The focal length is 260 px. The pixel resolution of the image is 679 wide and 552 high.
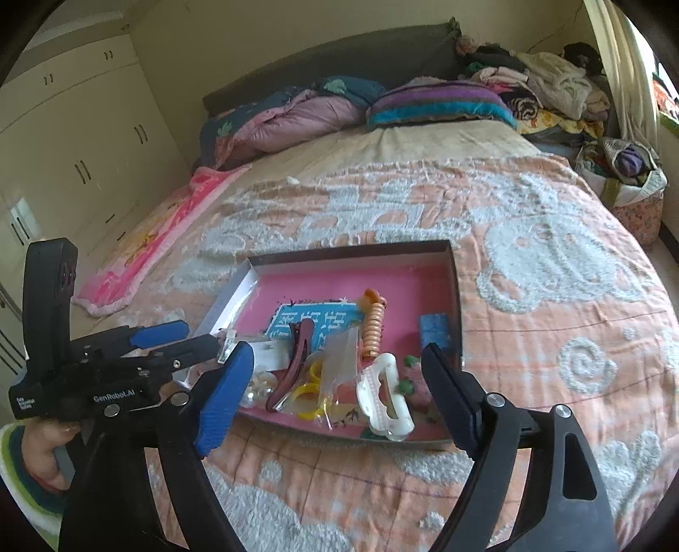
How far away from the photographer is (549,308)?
21.3cm

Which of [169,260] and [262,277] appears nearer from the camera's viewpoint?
[262,277]

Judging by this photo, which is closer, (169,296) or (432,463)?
(432,463)

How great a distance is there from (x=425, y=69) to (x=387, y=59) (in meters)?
0.272

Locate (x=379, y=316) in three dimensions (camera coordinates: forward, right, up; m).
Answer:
(0.264, 0.043, -0.038)

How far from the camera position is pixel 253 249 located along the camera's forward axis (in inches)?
18.71

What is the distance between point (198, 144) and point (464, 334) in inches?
114.62

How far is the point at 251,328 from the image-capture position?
0.329m

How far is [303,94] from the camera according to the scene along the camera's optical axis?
1.075 m

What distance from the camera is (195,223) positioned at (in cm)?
75.5

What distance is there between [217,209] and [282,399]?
2.262ft

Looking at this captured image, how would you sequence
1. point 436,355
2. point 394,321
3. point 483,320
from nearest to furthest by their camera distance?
point 436,355 < point 483,320 < point 394,321

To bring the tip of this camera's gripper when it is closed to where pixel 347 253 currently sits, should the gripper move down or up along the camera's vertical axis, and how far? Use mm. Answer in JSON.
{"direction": "up", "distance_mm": 70}

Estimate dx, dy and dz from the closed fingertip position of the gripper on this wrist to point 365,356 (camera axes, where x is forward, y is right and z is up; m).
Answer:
(0.111, 0.025, -0.037)

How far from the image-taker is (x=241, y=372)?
0.101 m

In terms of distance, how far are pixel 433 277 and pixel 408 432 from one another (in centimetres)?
18.7

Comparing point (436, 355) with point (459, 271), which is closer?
point (436, 355)

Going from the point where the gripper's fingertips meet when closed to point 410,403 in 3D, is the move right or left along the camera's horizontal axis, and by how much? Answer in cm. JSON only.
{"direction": "right", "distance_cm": 5.6}

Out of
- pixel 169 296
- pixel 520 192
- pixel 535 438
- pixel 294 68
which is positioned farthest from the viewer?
pixel 294 68

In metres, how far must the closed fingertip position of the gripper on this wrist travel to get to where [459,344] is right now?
0.118

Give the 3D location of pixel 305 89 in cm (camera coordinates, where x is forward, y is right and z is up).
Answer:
(108.5, -16.6, 98.2)

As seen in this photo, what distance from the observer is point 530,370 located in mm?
178

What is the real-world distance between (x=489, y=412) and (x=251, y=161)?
55.42 inches

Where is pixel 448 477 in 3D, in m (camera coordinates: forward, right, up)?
(0.143, 0.085, -0.152)

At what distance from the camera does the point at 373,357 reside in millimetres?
241

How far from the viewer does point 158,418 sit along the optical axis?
62 mm

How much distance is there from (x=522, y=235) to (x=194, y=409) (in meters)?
0.407
